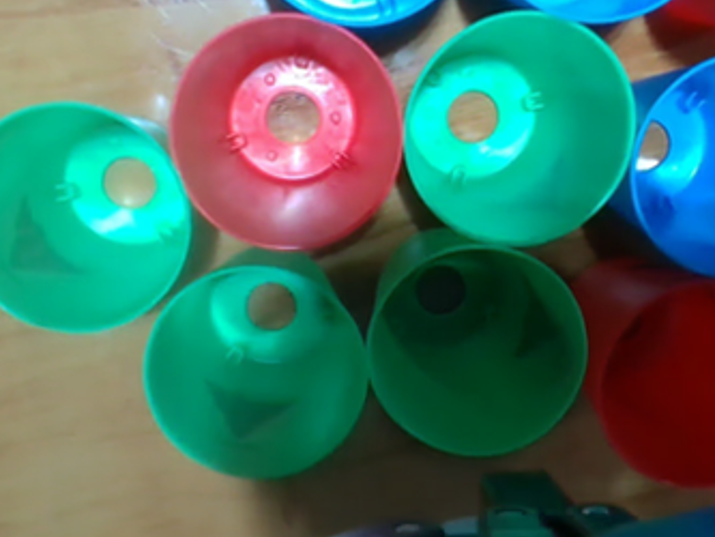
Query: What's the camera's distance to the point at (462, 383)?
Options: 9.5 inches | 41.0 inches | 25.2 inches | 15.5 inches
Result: 15.5 inches
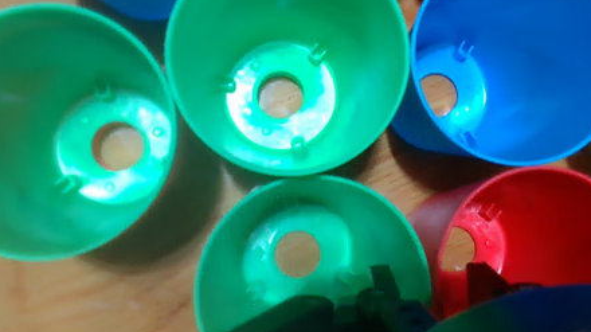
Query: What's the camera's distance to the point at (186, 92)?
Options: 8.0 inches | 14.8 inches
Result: 8.0 inches
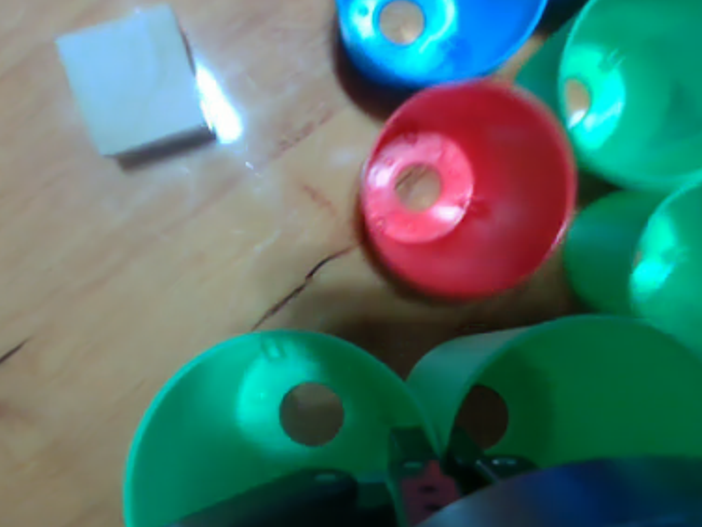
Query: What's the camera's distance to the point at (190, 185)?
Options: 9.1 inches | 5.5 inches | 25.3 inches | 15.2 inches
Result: 15.2 inches
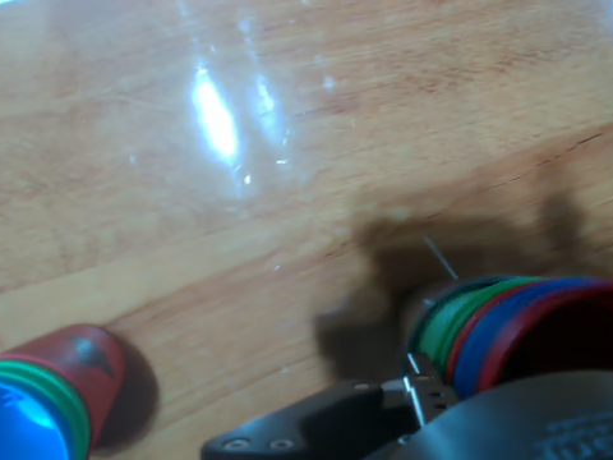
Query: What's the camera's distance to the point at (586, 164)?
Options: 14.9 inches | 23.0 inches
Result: 14.9 inches
